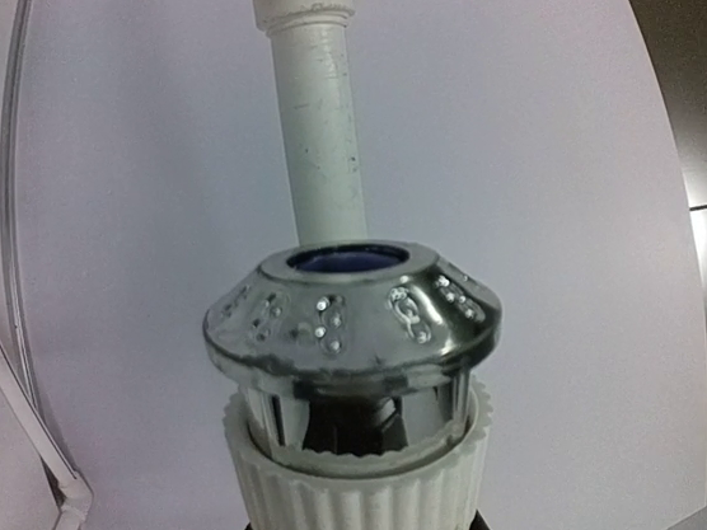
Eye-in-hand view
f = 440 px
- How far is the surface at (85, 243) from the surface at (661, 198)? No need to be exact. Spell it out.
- seventy-eight centimetres
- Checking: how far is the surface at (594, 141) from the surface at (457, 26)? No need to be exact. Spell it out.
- twenty-four centimetres
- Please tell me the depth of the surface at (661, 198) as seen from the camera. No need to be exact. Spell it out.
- fifty-two centimetres
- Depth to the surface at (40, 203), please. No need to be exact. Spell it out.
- forty-six centimetres
